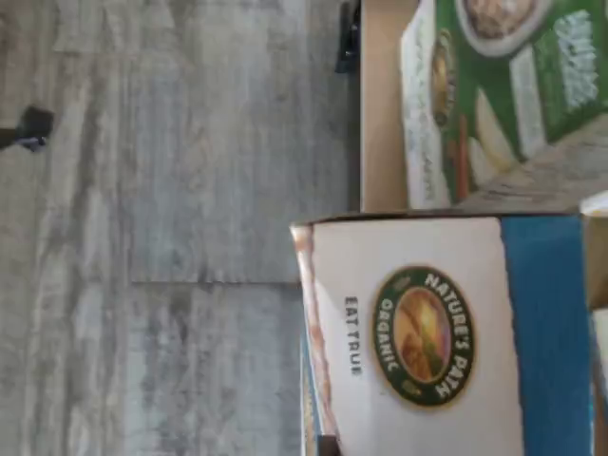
distance from camera to the spot at (133, 388):
40.9 cm
the spot at (130, 391) depth (from camera):
40.9 cm
the spot at (88, 402) depth:
40.6 cm
distant one of the spot at (114, 212), the spot at (392, 179):
the spot at (114, 212)
distance between the spot at (116, 405) and the spot at (114, 212):
13.9 cm
